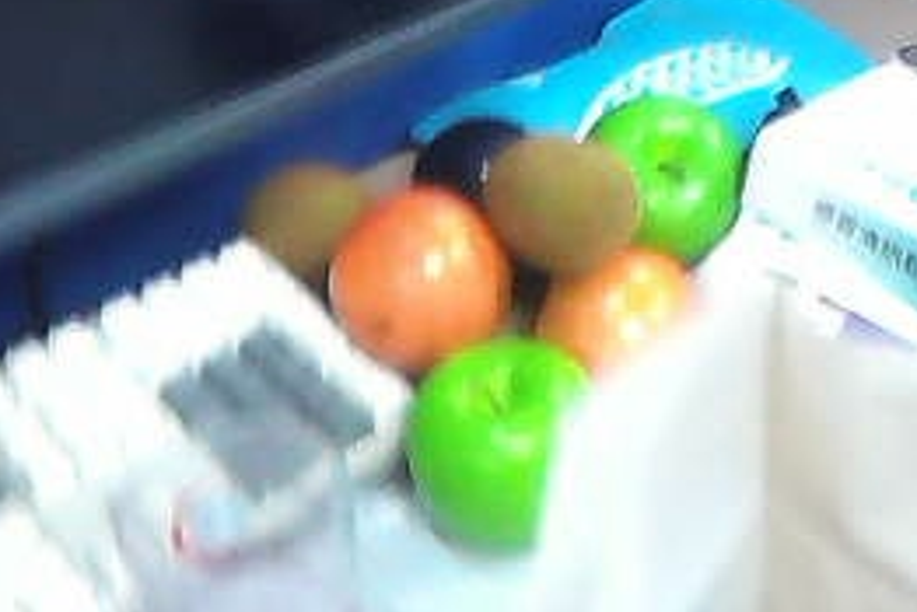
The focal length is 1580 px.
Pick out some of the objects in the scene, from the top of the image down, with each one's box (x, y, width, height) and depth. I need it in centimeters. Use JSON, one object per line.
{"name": "green apple", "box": [592, 94, 154, 168], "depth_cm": 71.7}
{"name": "brown kiwi", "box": [483, 133, 157, 143], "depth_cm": 65.9}
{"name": "brown kiwi", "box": [242, 161, 129, 129], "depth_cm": 72.9}
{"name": "red apple", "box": [329, 185, 182, 189], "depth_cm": 65.9}
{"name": "green apple", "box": [406, 336, 182, 213], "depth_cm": 61.6}

